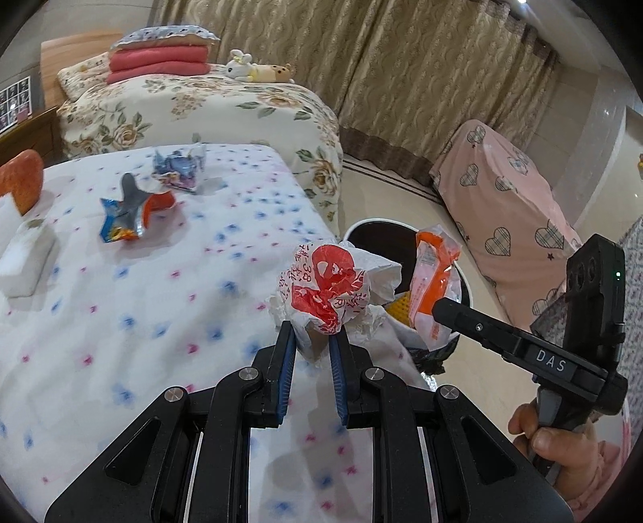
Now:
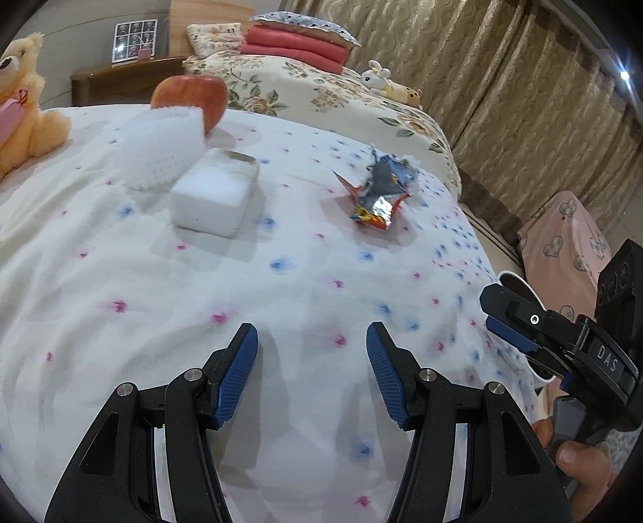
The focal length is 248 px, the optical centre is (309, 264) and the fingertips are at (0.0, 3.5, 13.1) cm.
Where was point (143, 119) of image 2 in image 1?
out of view
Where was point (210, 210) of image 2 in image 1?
[10, 281]
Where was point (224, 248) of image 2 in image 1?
[29, 305]
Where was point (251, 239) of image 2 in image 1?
[43, 290]
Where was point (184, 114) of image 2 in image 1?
[2, 203]
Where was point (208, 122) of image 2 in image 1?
[28, 196]
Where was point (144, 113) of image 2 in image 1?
out of view
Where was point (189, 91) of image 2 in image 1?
[7, 178]
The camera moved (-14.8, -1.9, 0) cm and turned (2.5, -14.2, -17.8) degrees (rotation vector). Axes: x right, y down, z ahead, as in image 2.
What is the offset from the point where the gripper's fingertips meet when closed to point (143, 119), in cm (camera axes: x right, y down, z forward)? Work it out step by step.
Same point in image 1: out of view, so can't triangulate
Depth by eye ≈ 14.1 cm
Right of the camera ≈ -13.3 cm
Down from the camera ≈ -11.7 cm
Offset = (right, down, depth) - fingertips = (-13.3, -11.7, 14.1) - (0.0, 3.5, 13.1) = (-13.3, -15.2, 1.0) cm
Is that point where the fingertips would close? no
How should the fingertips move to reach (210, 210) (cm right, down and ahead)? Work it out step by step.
Same point in image 1: (10, 281)
Lens distortion: too large to triangulate
Depth by eye ≈ 14.2 cm
Right of the camera ≈ -6.1 cm
Down from the camera ≈ -3.3 cm
Offset = (right, down, depth) - fingertips = (-6.1, -3.3, 14.2) - (0.0, 3.5, 13.1) = (-6.1, -6.8, 1.1) cm
Is that point where the fingertips would close? no
